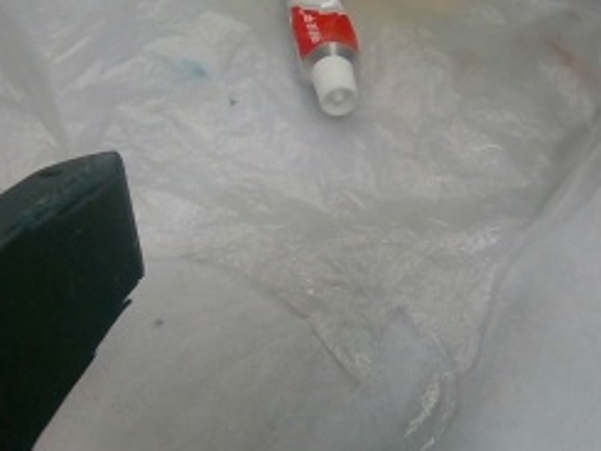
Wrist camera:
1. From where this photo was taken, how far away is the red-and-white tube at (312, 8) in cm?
20.0 centimeters
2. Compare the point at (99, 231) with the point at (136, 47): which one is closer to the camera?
the point at (99, 231)
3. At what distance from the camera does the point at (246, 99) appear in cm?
19.3 centimeters
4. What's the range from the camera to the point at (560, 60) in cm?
20.6 centimeters
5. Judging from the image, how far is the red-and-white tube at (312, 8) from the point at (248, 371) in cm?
13.4 centimeters
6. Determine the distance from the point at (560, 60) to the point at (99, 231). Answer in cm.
19.9 centimeters
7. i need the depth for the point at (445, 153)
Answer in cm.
18.1 centimeters
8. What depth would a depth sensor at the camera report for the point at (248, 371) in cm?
14.4 centimeters
